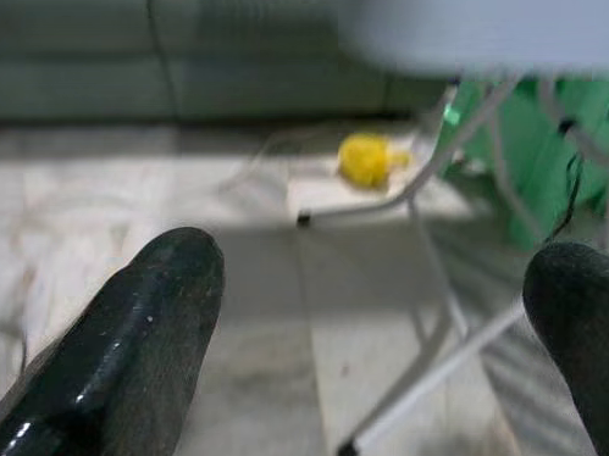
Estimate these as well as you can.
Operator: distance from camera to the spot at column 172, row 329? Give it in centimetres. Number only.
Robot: 7.5
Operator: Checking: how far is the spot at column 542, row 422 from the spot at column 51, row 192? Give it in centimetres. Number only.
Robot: 102.8
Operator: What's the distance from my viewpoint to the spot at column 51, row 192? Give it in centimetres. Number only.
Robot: 106.2
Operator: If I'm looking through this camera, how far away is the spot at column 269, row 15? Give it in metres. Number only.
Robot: 1.006
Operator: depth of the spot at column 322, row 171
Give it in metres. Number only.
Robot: 1.175
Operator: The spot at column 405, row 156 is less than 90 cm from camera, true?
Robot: no
